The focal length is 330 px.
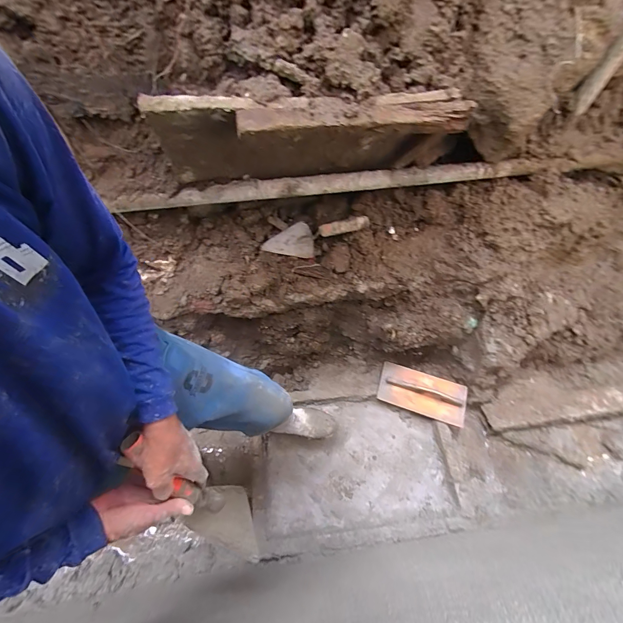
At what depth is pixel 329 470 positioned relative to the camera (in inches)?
46.00

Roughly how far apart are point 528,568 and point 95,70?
4.273 ft

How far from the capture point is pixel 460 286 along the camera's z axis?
1.048m

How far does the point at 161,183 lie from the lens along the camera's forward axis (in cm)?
80.8

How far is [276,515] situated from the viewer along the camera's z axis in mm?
1091

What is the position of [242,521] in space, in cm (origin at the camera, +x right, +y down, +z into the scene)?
(-12.0, 36.7, 57.5)

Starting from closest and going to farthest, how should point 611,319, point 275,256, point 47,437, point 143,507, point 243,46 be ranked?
1. point 47,437
2. point 143,507
3. point 243,46
4. point 275,256
5. point 611,319

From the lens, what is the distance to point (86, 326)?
0.994ft

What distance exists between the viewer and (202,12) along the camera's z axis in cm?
55.6

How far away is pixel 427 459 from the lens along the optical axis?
3.891 feet

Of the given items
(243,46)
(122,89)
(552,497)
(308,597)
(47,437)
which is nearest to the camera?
(47,437)

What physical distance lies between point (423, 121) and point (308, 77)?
0.714 feet

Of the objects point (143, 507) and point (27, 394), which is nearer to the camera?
point (27, 394)

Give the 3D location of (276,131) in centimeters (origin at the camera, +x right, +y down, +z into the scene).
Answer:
(-5.8, -29.9, 54.2)

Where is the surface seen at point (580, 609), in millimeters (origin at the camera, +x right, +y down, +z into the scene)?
(326, 360, 393)

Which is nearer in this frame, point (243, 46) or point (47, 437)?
point (47, 437)

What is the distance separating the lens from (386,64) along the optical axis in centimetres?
57.0

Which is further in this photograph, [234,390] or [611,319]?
[611,319]

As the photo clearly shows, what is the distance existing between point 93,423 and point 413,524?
1081 mm

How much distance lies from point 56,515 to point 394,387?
1067 millimetres

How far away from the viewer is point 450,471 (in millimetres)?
1133

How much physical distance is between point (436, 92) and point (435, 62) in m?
0.050

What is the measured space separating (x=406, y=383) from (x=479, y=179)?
2.408ft
